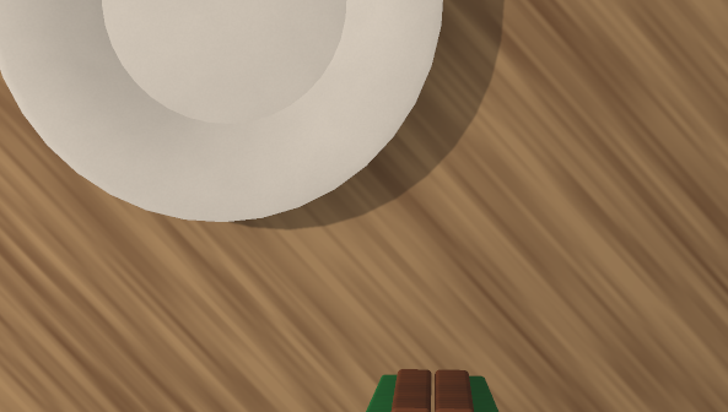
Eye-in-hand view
What's the range from the camera to the plate at (214, 48)?
Answer: 0.236 meters
Depth to pixel (661, 93), please.
Answer: 0.221 meters
What distance is there between pixel (325, 380) and the plate at (214, 48)?
Answer: 0.129 meters
How far does the camera sit from pixel (613, 207)?
Answer: 0.227 meters
